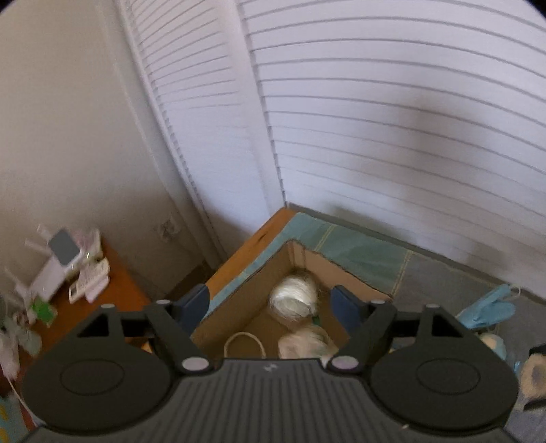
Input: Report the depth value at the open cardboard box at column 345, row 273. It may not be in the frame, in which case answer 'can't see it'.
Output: Approximately 24.4cm.
